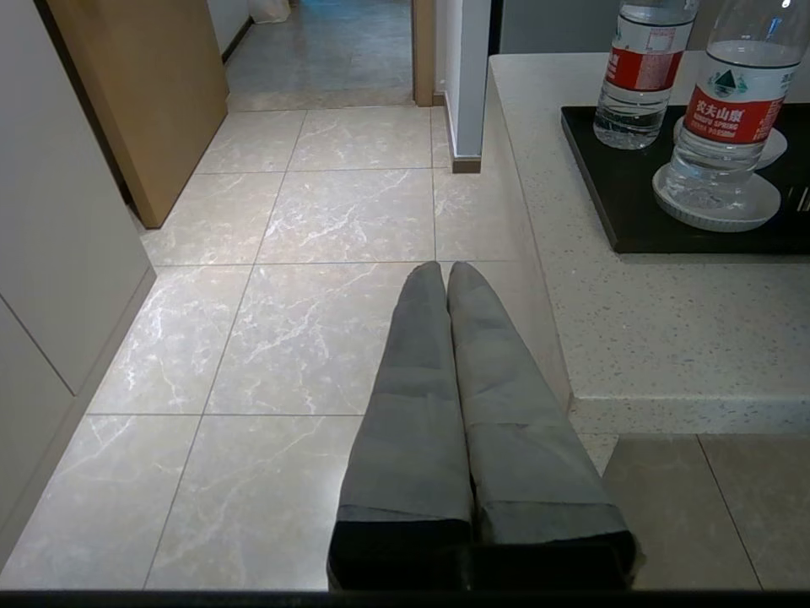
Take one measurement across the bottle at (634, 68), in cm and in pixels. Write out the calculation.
True size ≈ 6.1 cm
Endpoints: (608, 62), (673, 77)
Apparent size = √((673 − 608)² + (77 − 62)²) = 67 px
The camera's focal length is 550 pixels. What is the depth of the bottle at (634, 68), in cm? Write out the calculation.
Depth = focal length × true size ÷ apparent size = 550 × 6.1 ÷ 67 = 50.1 cm
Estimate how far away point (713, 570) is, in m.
1.06
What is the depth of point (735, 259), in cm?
44.1
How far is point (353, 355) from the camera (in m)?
1.56
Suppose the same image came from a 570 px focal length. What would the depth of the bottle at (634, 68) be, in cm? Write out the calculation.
Depth = focal length × true size ÷ apparent size = 570 × 6.1 ÷ 67 = 51.9 cm
